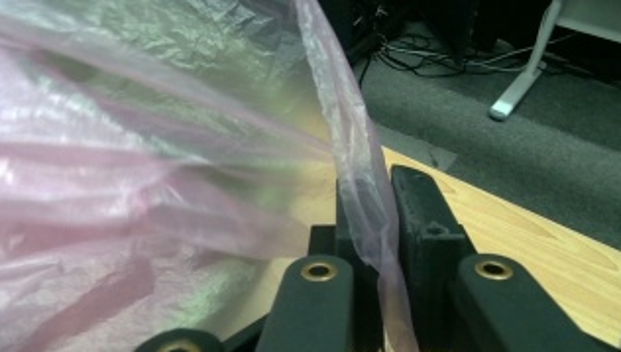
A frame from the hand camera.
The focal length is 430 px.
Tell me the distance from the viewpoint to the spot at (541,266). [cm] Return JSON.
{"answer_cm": 32.7}

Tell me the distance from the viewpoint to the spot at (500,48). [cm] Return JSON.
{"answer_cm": 182.0}

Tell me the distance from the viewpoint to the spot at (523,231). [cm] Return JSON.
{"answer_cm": 35.2}

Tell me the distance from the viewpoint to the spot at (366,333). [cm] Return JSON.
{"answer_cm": 8.2}

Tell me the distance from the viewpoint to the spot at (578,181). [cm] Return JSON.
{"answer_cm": 129.8}

